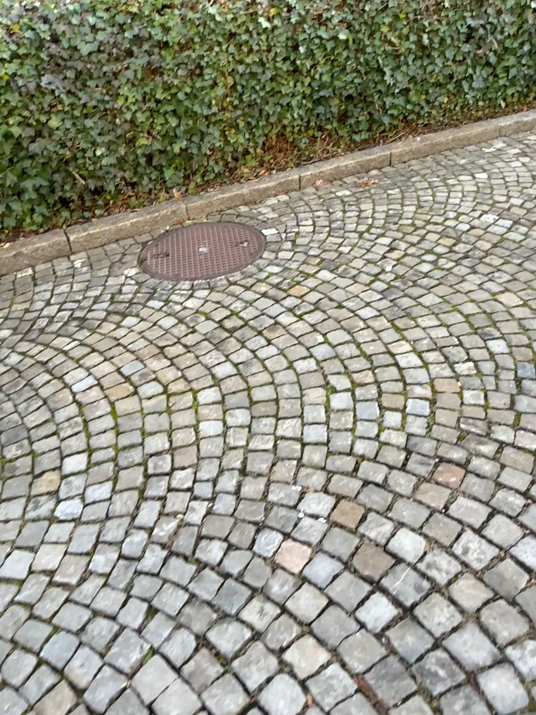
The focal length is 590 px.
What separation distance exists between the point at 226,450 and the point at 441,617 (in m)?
0.90

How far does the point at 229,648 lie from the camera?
1.53 metres

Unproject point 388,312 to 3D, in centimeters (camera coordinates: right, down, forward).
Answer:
(57, -17, 278)

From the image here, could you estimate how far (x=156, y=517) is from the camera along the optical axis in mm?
1904

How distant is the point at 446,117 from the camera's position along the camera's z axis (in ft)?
15.2

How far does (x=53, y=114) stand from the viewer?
11.2 ft

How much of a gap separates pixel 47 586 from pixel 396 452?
119cm

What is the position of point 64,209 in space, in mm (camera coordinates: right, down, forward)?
(-1283, -888, 3740)

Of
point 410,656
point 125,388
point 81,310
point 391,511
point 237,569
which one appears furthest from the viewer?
point 81,310

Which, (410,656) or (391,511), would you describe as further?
(391,511)

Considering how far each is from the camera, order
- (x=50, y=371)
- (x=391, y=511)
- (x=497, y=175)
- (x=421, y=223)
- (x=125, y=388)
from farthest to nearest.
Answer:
(x=497, y=175) → (x=421, y=223) → (x=50, y=371) → (x=125, y=388) → (x=391, y=511)

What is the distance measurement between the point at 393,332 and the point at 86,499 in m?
1.46

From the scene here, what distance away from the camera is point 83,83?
342cm

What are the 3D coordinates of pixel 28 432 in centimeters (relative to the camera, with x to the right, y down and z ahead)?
(-95, 33, 234)

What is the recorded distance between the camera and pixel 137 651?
1556 millimetres

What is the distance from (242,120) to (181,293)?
152cm

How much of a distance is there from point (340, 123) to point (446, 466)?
3.04 meters

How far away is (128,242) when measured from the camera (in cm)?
369

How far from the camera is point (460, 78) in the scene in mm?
4453

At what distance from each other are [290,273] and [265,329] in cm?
55

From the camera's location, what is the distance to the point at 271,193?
4031 millimetres

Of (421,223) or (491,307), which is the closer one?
(491,307)

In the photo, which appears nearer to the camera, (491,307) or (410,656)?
(410,656)
